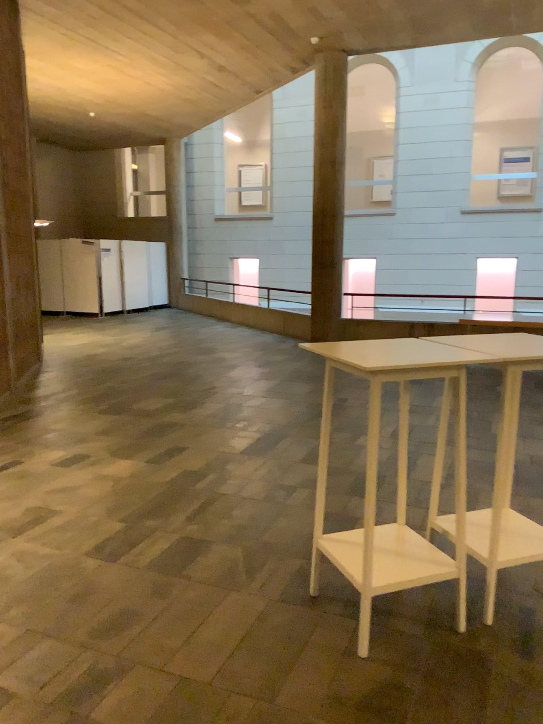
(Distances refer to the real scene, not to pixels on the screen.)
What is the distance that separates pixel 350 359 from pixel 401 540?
926 millimetres

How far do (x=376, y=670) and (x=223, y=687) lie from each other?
58 centimetres

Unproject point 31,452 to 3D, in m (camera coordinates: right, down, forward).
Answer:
(-1.86, 0.71, 4.61)

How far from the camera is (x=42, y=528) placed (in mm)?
3432

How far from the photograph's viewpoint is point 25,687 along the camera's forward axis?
219 centimetres

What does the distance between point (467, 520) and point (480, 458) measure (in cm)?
177

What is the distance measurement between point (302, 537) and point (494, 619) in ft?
3.67

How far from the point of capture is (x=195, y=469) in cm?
435

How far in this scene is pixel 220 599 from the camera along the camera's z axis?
2.74 metres

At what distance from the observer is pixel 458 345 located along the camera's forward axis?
7.98 feet

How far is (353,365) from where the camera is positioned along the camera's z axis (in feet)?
7.59

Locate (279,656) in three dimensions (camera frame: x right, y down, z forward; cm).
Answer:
(3, 116, 235)

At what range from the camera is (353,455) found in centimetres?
459

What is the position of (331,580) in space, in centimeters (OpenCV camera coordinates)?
(27, 103, 281)

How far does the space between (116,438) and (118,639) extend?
265 cm

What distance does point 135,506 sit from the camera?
3734 mm

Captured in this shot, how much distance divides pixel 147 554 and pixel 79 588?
16.2 inches

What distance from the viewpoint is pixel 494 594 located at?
2.78m
